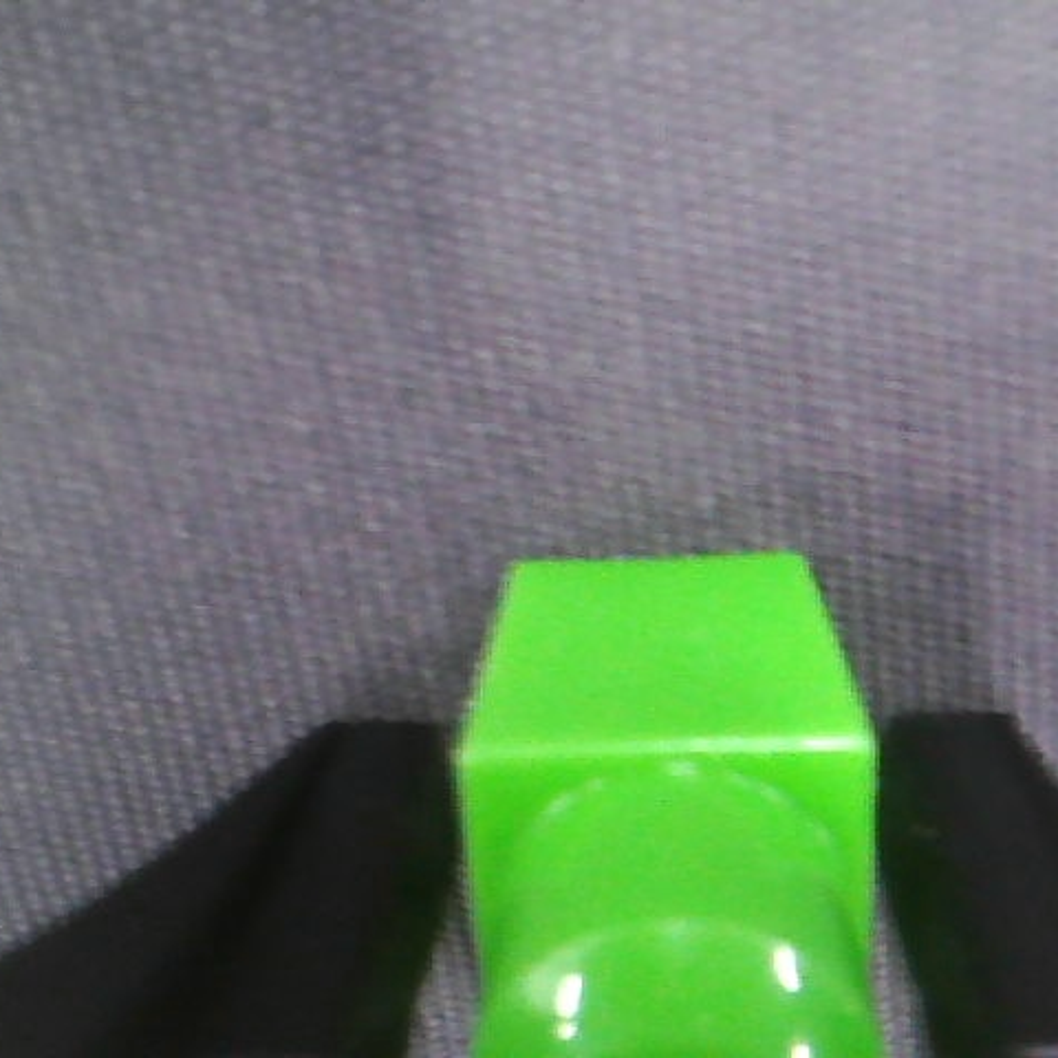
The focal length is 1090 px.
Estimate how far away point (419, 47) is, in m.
0.095
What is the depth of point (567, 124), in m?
0.095
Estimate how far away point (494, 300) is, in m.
0.099
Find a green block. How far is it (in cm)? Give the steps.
Pixel: (664, 761)
Edges: (464, 813), (872, 804)
Apparent size = sqrt((872 - 464)^2 + (813 - 804)^2) = 408 px
True size ≈ 3.0 cm
Depth = focal length * true size / apparent size = 1090 * 3.0 / 408 = 8.0 cm
